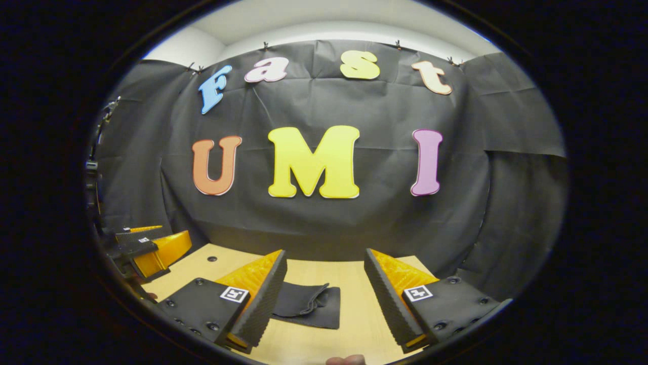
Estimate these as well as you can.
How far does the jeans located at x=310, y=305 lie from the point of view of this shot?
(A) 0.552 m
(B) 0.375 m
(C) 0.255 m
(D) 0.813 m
(B) 0.375 m
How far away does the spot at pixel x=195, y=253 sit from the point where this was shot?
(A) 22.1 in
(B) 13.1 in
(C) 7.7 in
(A) 22.1 in
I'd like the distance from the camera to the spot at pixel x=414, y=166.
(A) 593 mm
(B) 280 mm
(A) 593 mm
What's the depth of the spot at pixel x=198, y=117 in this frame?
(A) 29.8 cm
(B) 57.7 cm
(B) 57.7 cm
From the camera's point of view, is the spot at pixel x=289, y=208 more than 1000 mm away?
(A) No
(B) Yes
(A) No
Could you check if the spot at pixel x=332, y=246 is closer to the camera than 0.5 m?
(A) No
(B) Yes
(A) No
